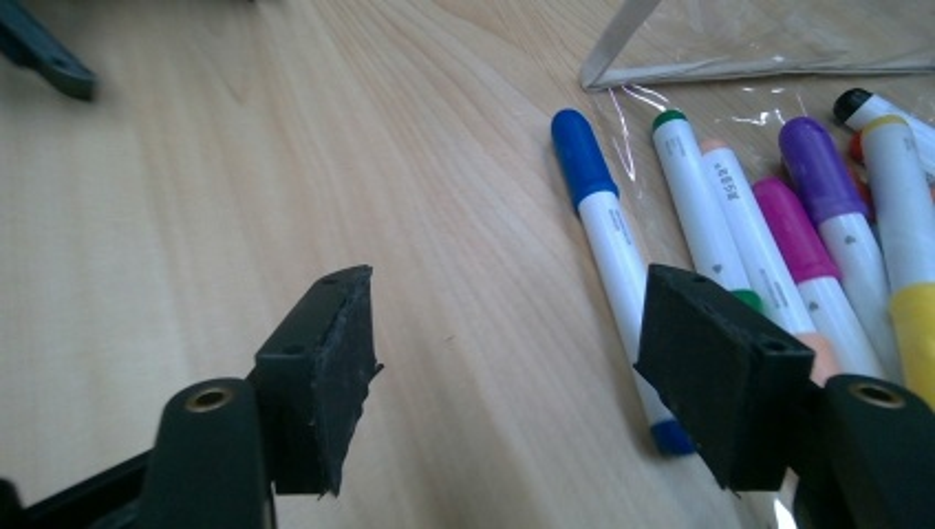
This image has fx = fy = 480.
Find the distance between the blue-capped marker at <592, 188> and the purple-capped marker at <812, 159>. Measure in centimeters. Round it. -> Approx. 8cm
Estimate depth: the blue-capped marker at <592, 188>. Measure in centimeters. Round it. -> Approx. 18cm
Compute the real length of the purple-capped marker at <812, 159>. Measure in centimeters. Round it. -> Approx. 8cm
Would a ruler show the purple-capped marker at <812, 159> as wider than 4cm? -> Nope
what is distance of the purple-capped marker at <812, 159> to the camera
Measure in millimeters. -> Approx. 179mm
